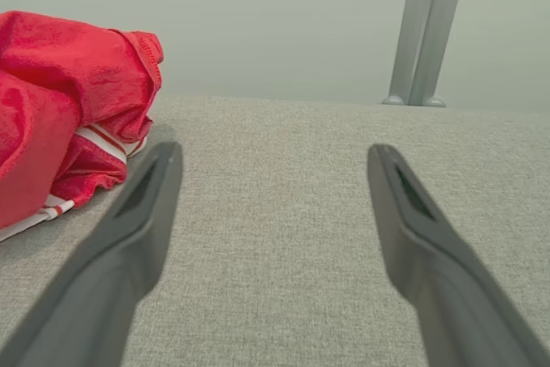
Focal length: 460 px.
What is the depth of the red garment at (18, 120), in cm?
28.1
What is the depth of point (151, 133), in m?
0.393
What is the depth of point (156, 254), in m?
0.085
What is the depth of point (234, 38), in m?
0.729
